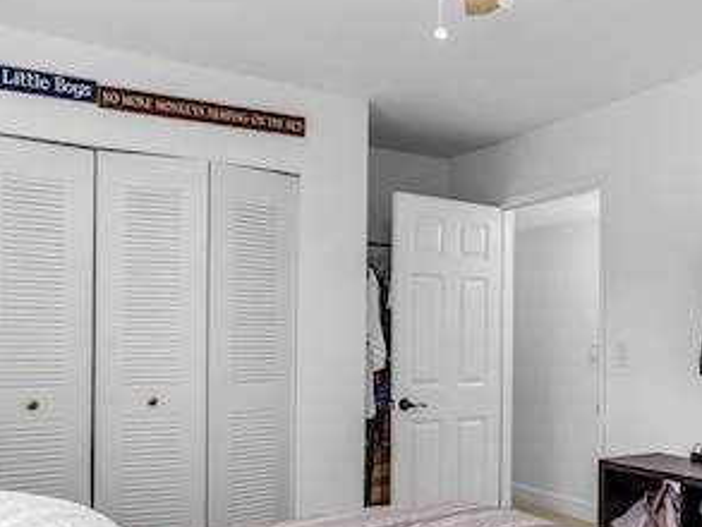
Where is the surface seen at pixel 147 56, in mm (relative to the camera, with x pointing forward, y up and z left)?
(3456, 952, 952)

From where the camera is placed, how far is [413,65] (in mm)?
3500

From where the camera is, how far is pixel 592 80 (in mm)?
3644

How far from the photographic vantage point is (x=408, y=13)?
2.95 m

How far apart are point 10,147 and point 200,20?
0.97m

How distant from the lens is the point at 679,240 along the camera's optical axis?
3.52 metres

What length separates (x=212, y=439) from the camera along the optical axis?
11.1 feet

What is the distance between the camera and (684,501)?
296cm

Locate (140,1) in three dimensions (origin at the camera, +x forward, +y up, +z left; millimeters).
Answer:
(2918, 1012, 825)

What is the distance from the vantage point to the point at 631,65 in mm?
3449

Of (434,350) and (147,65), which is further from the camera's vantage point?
(434,350)

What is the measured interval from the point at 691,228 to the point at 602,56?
934 millimetres

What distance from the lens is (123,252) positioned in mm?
3289

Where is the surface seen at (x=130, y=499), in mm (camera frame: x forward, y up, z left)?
(3172, -1095, 1016)

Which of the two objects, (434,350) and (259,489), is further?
(434,350)

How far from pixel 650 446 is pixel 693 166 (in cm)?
141

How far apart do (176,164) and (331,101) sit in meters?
0.95

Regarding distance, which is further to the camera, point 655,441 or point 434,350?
point 434,350

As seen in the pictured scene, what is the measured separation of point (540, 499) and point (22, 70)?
450 cm

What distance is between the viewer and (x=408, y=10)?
293 centimetres

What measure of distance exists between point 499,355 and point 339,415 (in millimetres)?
1254
